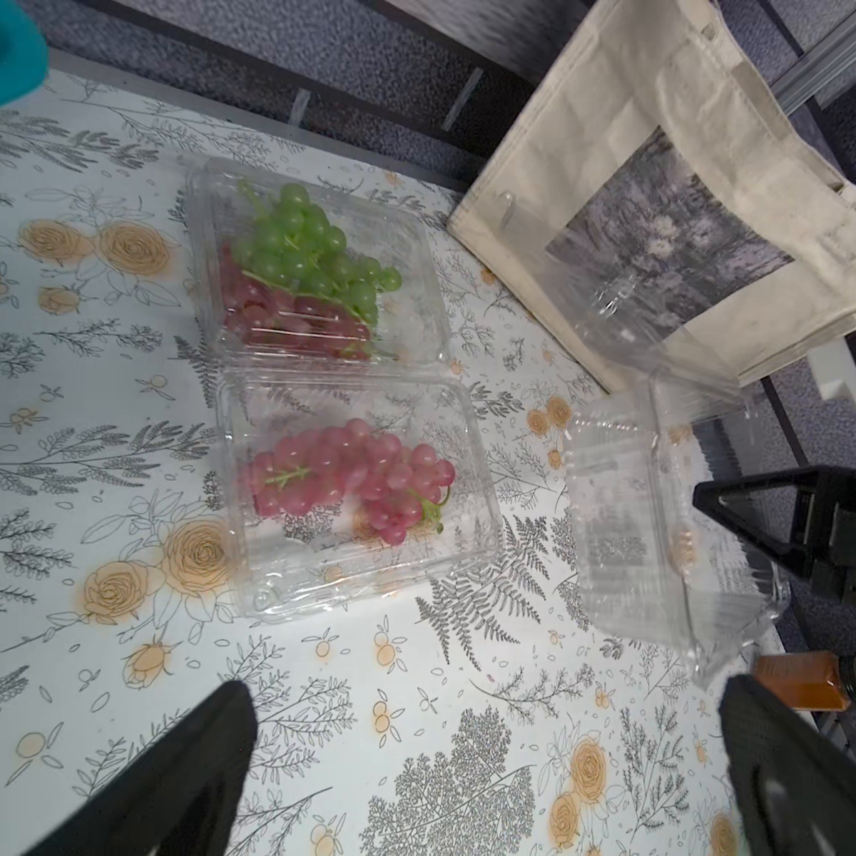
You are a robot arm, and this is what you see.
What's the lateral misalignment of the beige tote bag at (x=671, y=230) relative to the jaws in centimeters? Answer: right: 16.8
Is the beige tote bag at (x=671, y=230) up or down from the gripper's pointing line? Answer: up
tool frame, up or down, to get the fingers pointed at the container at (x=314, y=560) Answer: down
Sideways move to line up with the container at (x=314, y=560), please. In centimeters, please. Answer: left: 10.8
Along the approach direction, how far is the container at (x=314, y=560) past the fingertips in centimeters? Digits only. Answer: 18.0
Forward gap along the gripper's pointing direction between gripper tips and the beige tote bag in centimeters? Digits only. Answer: 38.9
